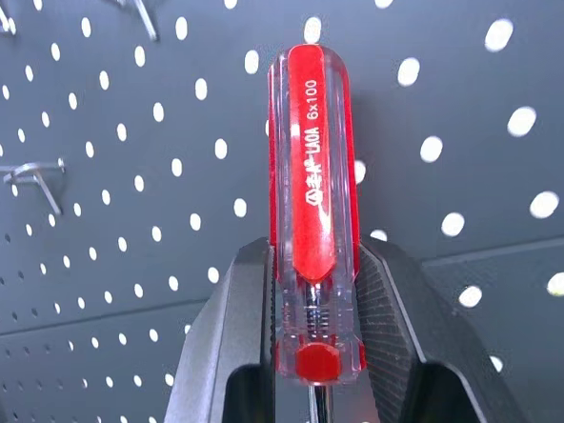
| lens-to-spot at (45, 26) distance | 176 millimeters |
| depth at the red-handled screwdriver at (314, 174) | 89 millimeters |
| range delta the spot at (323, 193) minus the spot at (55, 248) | -116 millimeters |
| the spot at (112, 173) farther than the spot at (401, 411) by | 113 millimeters |
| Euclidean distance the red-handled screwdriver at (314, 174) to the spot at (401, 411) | 51 millimeters |
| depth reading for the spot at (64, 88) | 178 millimeters |
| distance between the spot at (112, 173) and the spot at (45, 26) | 77 millimeters |
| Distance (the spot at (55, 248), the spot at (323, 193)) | 178 millimeters |
